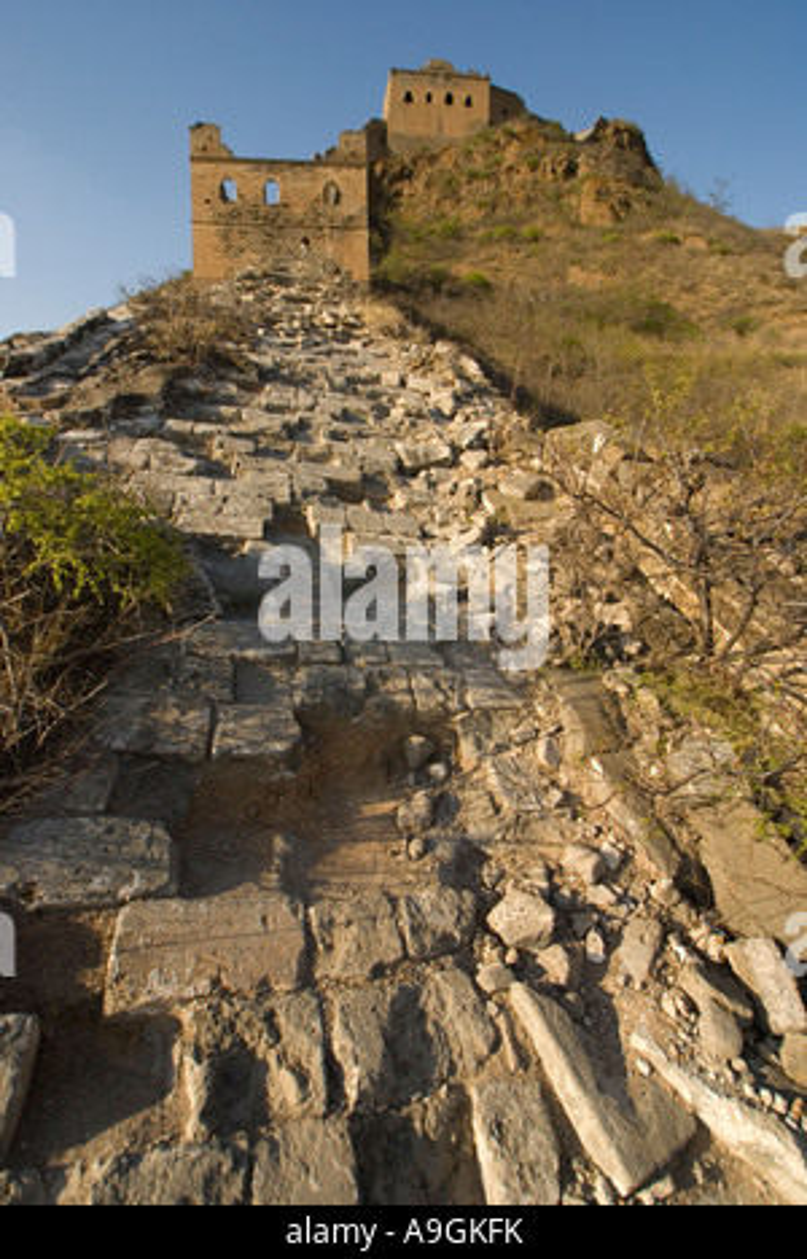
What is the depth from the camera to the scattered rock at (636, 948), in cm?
229.3
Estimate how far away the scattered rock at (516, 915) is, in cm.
235.2
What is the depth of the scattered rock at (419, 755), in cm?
316.2
